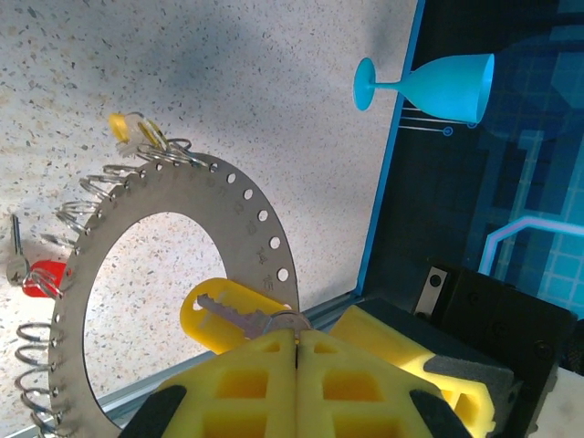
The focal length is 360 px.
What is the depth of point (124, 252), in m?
0.263
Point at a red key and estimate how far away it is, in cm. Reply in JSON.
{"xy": [49, 271], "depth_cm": 21.6}
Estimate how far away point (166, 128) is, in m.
0.270
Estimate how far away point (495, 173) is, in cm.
63.2
